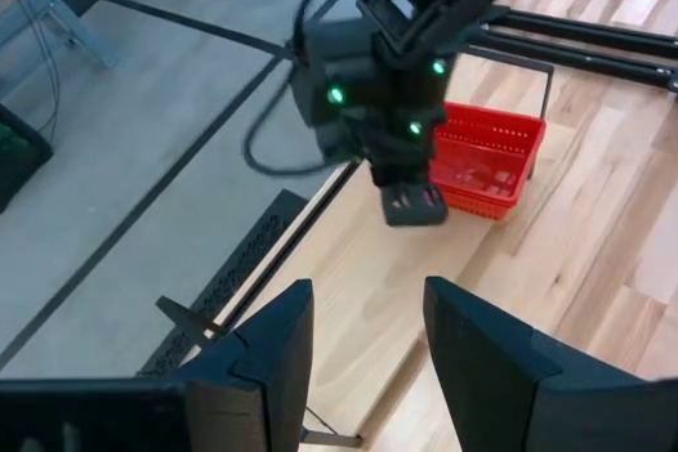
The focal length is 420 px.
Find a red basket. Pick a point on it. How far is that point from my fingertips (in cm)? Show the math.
Where the fingertips would meet: pixel (367, 297), depth ≈ 11.0 cm
Red basket: pixel (481, 156), depth ≈ 53.0 cm
Ahead = object depth − fingertip depth = 53.0 − 11.0 = 42.0 cm
Right of the fingertips ≈ 18.4 cm
Down from the fingertips ≈ -10.6 cm
Straight-line distance = √(ahead² + right² + down²) = √(42.0² + 18.4² + (-10.6)²) = 47.1 cm
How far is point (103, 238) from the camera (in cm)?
196.9
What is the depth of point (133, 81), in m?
2.564
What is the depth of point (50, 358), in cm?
171.9
